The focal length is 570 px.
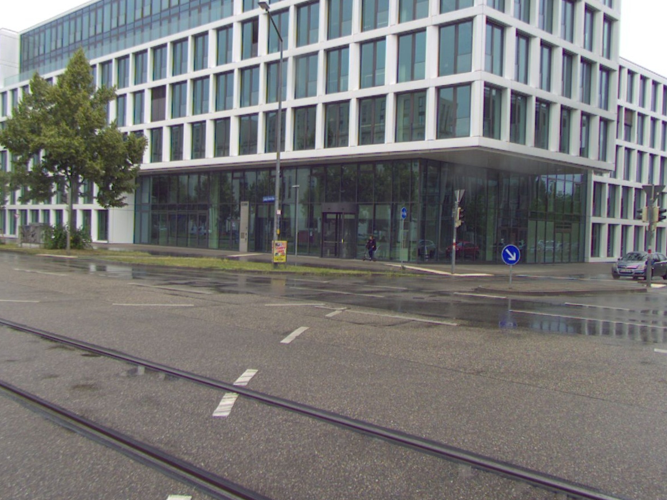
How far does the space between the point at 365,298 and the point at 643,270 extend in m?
22.1

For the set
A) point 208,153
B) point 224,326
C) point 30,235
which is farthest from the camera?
point 208,153

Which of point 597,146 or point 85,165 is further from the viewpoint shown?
point 597,146

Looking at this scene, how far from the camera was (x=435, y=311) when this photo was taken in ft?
39.1

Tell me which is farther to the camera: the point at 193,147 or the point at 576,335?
the point at 193,147

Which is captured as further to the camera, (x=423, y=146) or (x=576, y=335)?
(x=423, y=146)

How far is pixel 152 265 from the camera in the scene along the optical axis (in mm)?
23787

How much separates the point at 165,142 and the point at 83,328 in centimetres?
4128

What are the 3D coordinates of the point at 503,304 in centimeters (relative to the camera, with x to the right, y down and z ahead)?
(397, 124, 1399)

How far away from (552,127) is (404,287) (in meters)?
23.6

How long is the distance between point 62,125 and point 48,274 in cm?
1665

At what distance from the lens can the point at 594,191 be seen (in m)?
50.0

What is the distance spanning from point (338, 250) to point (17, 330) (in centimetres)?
3224

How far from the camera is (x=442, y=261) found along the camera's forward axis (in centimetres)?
3731

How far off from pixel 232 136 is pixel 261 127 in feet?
9.27

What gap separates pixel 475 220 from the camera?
70447mm

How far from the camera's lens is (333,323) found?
374 inches

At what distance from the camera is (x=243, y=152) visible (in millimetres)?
41102

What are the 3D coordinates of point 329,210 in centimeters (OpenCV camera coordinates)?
(-37, -258, 3892)

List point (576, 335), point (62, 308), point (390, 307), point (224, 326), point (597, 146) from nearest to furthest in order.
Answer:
point (224, 326)
point (62, 308)
point (576, 335)
point (390, 307)
point (597, 146)

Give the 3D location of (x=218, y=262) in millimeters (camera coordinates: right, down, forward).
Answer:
(-5423, 570, 26151)

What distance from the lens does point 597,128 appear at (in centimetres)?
4014

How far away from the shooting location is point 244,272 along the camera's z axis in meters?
22.6
